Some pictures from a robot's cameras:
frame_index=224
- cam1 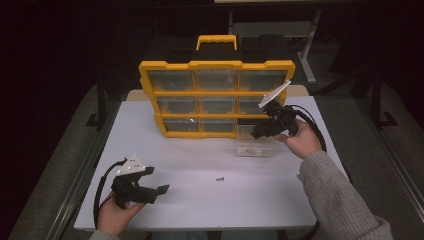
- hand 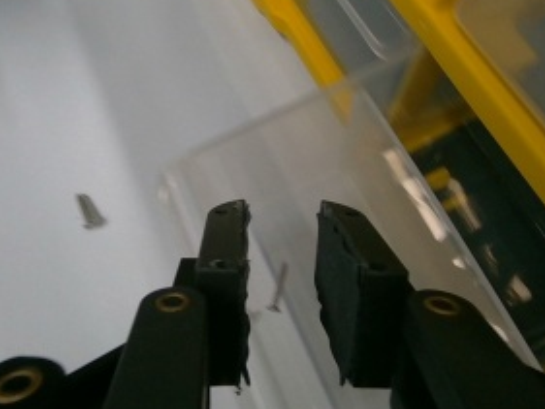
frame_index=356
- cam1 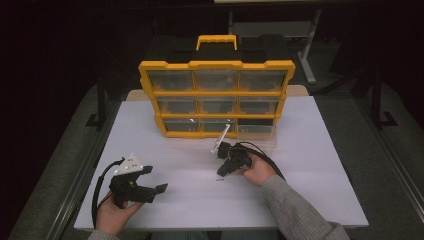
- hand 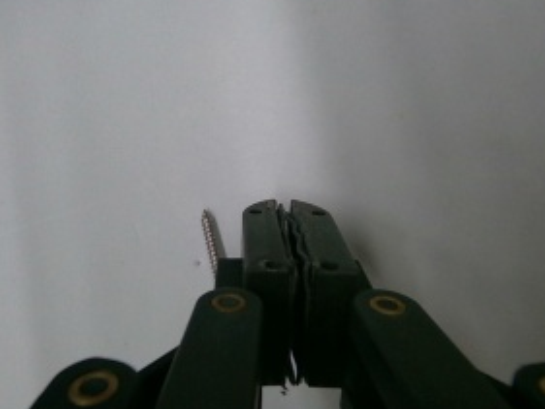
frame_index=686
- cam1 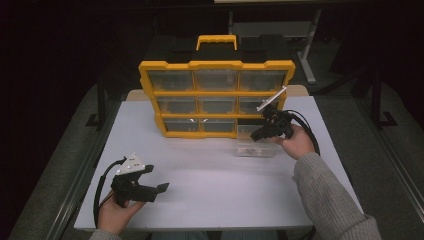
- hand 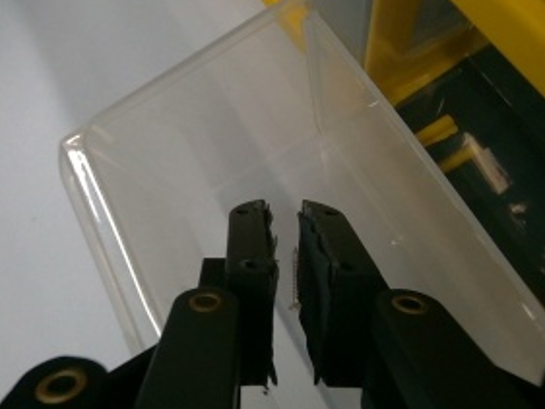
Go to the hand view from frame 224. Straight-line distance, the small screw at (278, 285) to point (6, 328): 16 cm.
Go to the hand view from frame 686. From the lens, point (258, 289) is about 8 cm away.
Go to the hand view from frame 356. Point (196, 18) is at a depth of 13 cm.
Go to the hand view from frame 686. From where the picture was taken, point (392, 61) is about 17 cm away.
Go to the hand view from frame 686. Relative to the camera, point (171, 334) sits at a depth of 6 cm.
